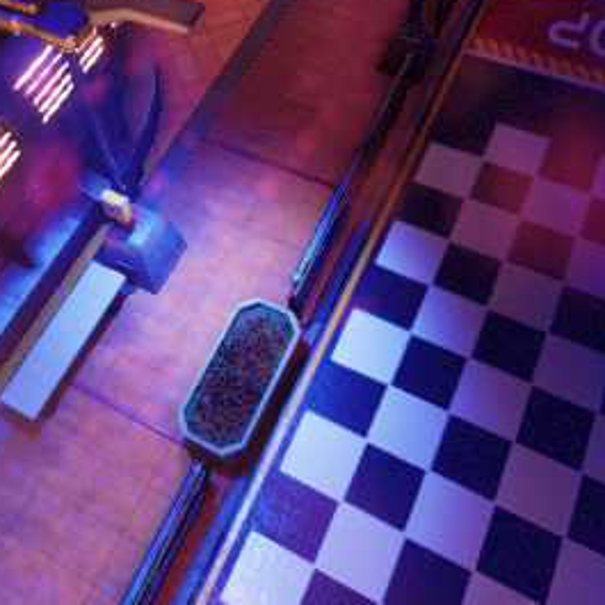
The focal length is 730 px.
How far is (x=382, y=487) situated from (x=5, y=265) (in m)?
6.48

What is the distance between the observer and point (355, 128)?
13.3 m

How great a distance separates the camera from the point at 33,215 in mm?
11358

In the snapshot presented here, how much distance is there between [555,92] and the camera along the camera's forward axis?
13.9 meters

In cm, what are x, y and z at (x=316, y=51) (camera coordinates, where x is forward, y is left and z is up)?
(1413, -26, 504)

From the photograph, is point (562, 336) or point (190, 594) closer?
point (190, 594)

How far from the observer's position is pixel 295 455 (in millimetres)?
11038

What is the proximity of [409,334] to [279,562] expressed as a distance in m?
3.82

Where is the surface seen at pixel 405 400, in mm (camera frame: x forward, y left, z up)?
(11411, -1435, -1344)

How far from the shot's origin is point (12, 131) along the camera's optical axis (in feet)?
24.8

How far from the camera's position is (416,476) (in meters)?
11.0

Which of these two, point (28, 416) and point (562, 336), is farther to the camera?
point (562, 336)

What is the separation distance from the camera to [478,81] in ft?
46.1

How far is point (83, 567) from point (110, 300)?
3627 mm

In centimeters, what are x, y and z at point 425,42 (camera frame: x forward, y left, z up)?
(1335, -226, 486)

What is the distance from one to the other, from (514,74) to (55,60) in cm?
940

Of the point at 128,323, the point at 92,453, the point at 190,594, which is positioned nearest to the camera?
the point at 190,594

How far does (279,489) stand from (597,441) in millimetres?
4456

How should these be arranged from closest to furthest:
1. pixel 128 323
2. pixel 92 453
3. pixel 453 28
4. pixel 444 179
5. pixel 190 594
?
pixel 190 594
pixel 92 453
pixel 128 323
pixel 444 179
pixel 453 28

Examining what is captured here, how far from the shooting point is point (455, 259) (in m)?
12.4

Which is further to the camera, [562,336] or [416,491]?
[562,336]

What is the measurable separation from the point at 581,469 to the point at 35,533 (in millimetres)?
7526

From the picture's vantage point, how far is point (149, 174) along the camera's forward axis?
12815mm
